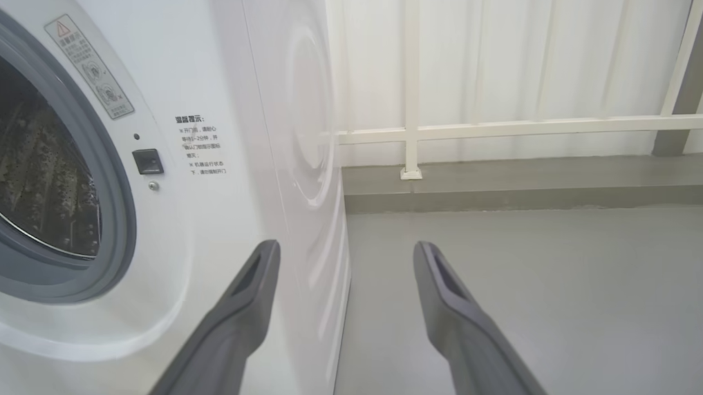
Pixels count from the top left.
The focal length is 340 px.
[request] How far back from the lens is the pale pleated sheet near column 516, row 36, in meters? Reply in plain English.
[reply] The range from the camera to the pale pleated sheet near column 516, row 36 is 1.07 m.
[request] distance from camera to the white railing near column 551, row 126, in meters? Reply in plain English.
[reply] In camera coordinates, the white railing near column 551, row 126 has a depth of 1.12 m.
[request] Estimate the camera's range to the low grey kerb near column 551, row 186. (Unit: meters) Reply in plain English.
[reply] Along the camera's viewing axis, the low grey kerb near column 551, row 186 is 1.06 m out.
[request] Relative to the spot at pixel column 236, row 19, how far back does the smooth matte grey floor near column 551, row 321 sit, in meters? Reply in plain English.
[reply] In this image, the smooth matte grey floor near column 551, row 321 is behind the spot at pixel column 236, row 19 by roughly 0.43 m.
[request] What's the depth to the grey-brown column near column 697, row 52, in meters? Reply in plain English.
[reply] The range from the camera to the grey-brown column near column 697, row 52 is 0.99 m.
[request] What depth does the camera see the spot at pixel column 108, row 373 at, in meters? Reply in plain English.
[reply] The spot at pixel column 108, row 373 sits 0.39 m from the camera.
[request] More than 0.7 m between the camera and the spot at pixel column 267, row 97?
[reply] No
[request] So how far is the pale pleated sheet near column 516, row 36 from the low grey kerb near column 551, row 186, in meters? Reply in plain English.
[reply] The straight-line distance between the pale pleated sheet near column 516, row 36 and the low grey kerb near column 551, row 186 is 0.46 m.
